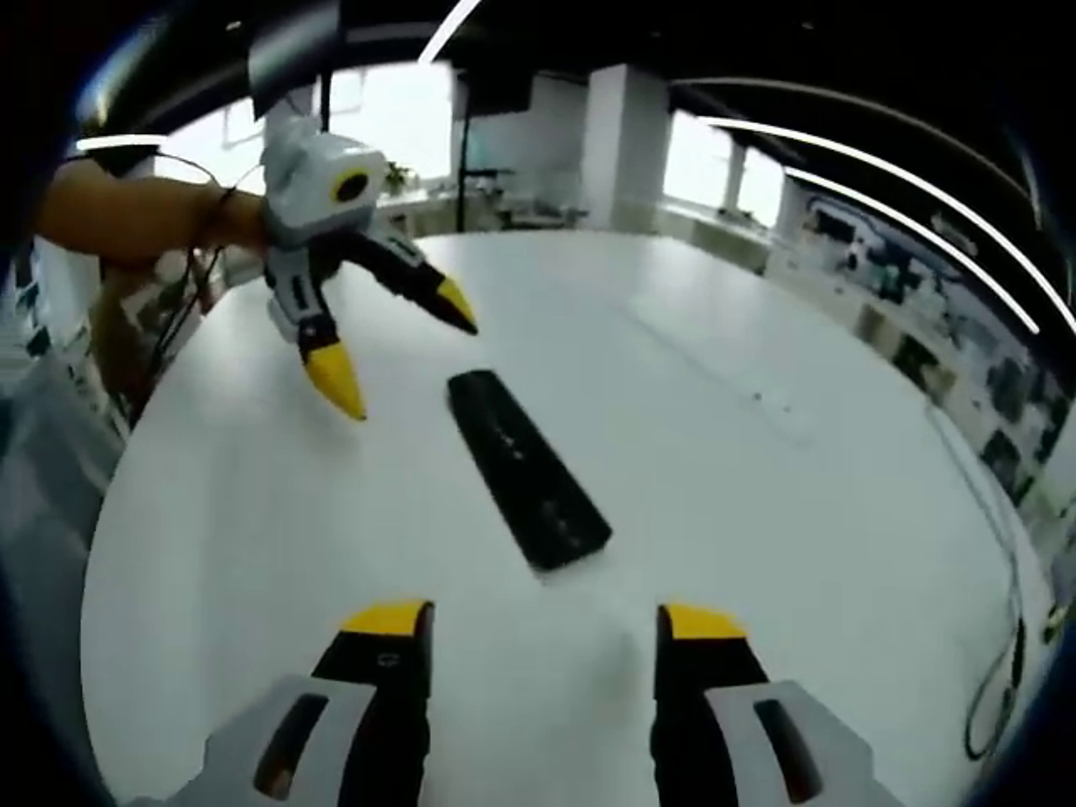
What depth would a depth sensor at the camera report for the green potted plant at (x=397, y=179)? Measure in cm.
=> 211.4
